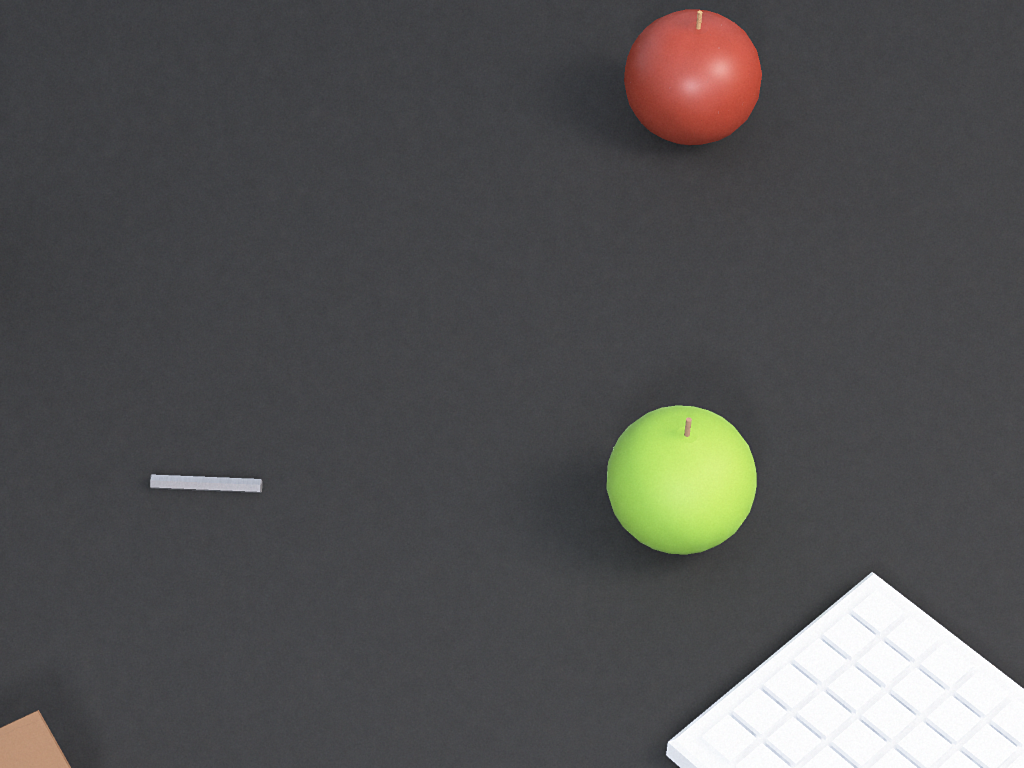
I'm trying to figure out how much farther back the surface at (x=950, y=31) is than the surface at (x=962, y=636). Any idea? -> roughly 280 mm
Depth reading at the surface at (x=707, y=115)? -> roughly 1131 mm
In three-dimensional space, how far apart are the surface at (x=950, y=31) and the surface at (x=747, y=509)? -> roughly 402 mm
